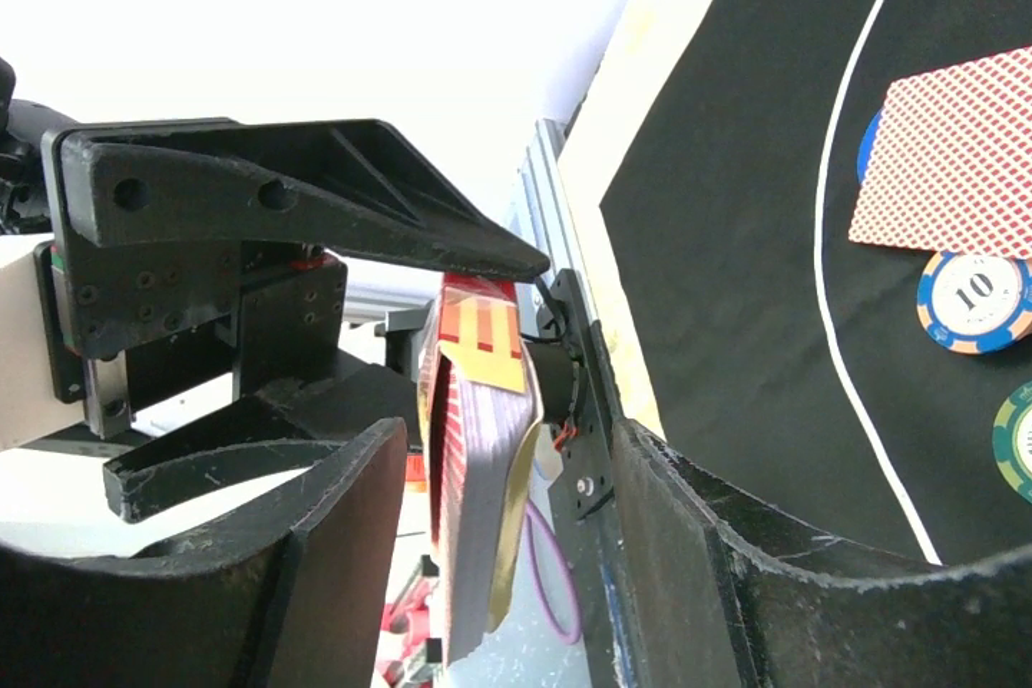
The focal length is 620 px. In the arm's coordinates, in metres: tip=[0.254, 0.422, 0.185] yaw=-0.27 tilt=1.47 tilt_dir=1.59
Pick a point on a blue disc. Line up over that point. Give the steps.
Blue disc: pixel (872, 129)
Spot straight below the gripper: (993, 508)
Error right in the image ≈ 0.012 m, after correcting for the viewing angle (in raw pixels, the point is left of the landing spot)
Error up in the image ≈ 0.149 m
Image right, in the arm's axes = (cos(yaw), sin(yaw)) = (cos(-0.27), sin(-0.27)) = (0.964, -0.267)
Image up, in the arm's axes = (-sin(yaw), cos(yaw)) = (0.267, 0.964)
Move = error right × image right + error up × image up = 0.012 × (0.964, -0.267) + 0.149 × (0.267, 0.964) = (0.051, 0.140) m
New position = tip + move = (0.254, 0.422) + (0.051, 0.140) = (0.305, 0.562) m
Length of the move = √(0.051² + 0.140²) = 0.149 m
Already lined up (within 0.02 m)? 0.149 ≥ 0.02, so no
